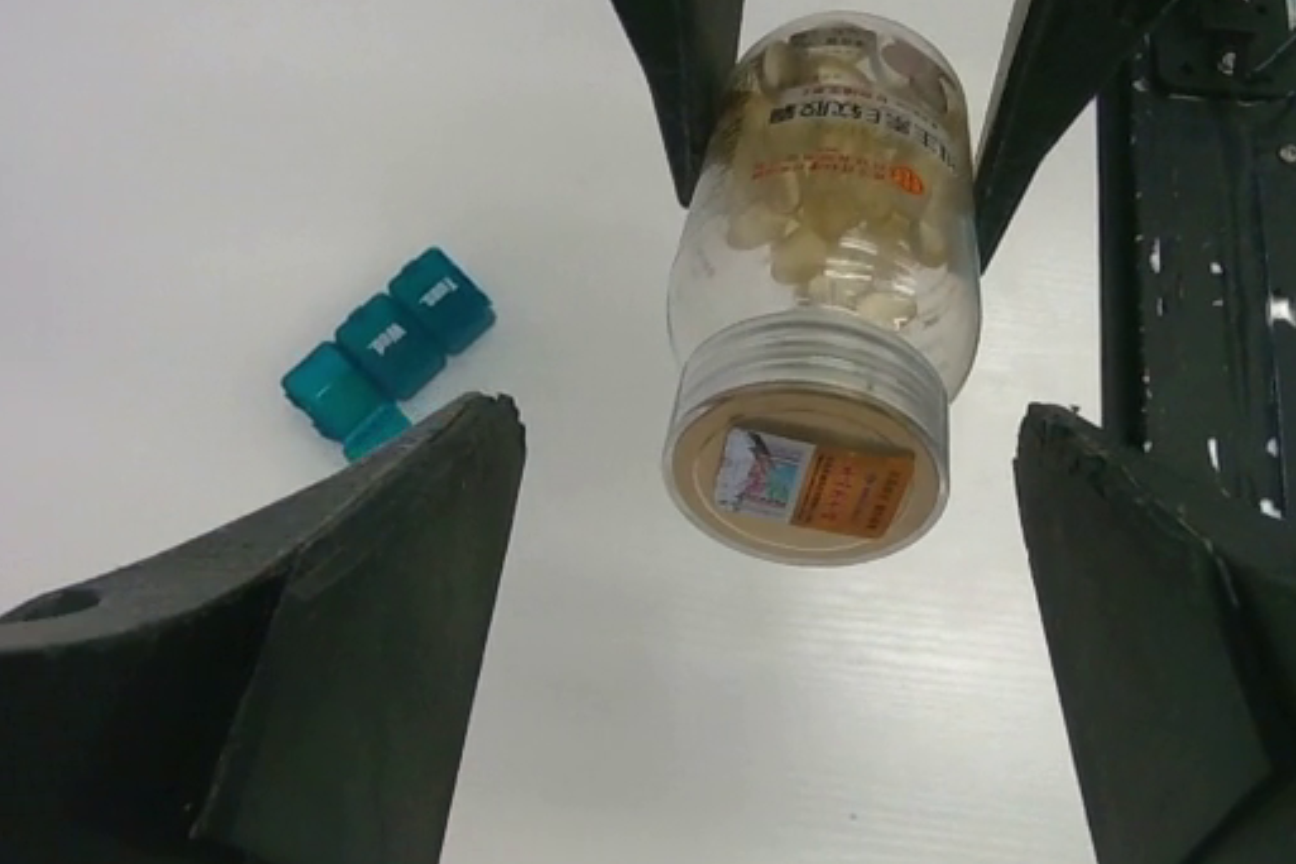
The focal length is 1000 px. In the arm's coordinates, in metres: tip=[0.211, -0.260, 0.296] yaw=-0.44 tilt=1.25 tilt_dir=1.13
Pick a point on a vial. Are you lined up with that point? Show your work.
Vial: pixel (827, 271)
Going straight down, the gripper lands at: (765, 422)
Error right in the picture ≈ 0.009 m
Error up in the picture ≈ 0.018 m
Picture right, in the arm's axes = (cos(yaw), sin(yaw)) = (cos(-0.44), sin(-0.44)) = (0.905, -0.426)
Picture up, in the arm's axes = (-sin(yaw), cos(yaw)) = (0.426, 0.905)
Move = error right · picture right + error up · picture up = 0.009 · (0.905, -0.426) + 0.018 · (0.426, 0.905) = (0.016, 0.012) m
Target = tip + move = (0.211, -0.260) + (0.016, 0.012) = (0.227, -0.248) m
Distance to move = √(0.016² + 0.012²) = 0.02000 m
Lined up (within 0.02 m)? 0.02000 ≥ 0.02, so no
